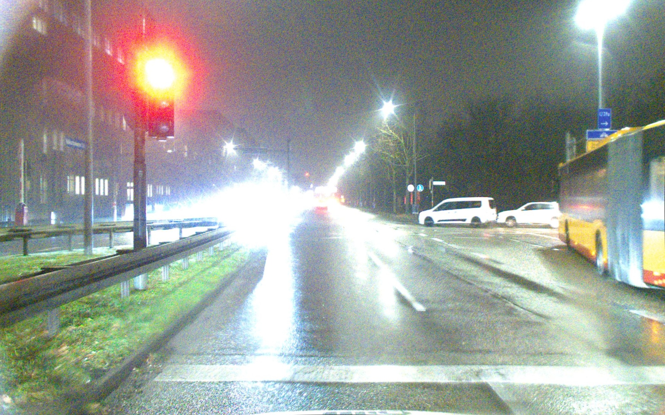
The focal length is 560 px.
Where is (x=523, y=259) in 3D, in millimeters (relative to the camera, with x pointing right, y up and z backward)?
(5212, -1482, -15707)

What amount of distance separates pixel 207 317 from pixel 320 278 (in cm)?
427

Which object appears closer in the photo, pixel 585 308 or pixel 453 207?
pixel 585 308

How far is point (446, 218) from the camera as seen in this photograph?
1372 inches

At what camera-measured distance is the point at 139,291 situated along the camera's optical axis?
8307 millimetres

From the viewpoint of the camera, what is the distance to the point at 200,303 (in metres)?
7.95

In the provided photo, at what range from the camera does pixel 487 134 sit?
69.4 m

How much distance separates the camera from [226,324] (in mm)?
7207

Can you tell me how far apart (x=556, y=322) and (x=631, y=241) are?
12.0 feet

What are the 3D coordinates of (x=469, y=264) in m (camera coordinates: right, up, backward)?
(3.30, -1.44, -14.04)

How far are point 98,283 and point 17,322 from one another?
5.11 feet

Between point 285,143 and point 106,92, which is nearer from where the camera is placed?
point 285,143

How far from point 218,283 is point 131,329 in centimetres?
398

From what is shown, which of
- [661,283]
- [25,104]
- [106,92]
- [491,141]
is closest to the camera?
[661,283]

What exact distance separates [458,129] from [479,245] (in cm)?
5739

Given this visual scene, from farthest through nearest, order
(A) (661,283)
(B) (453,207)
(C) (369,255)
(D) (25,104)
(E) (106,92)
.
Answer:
1. (E) (106,92)
2. (D) (25,104)
3. (B) (453,207)
4. (C) (369,255)
5. (A) (661,283)

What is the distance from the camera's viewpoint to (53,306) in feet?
15.0

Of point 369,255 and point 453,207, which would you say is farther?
point 453,207

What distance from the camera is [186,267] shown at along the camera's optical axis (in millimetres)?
10800

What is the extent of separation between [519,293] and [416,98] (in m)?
47.9

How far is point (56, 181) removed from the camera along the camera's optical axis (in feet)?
166

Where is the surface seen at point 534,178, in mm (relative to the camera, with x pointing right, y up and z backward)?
(19798, 2461, -56248)

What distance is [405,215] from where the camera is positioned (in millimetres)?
57463
